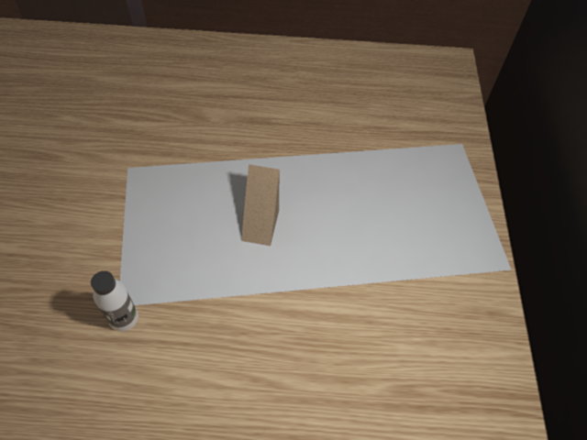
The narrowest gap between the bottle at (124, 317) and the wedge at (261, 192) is 0.199 meters.
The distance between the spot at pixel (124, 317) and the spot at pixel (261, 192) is 0.280 meters.
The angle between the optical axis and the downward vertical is 34 deg.
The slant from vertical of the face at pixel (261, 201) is 33 deg.
